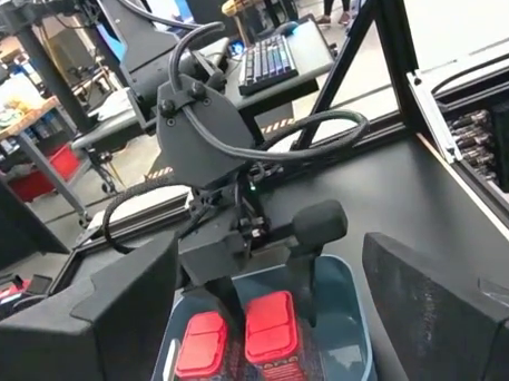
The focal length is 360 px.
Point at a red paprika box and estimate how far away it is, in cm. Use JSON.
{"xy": [282, 351], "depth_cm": 29.8}
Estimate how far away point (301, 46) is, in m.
1.127
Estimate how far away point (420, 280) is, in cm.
7.8
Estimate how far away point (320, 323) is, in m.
0.395
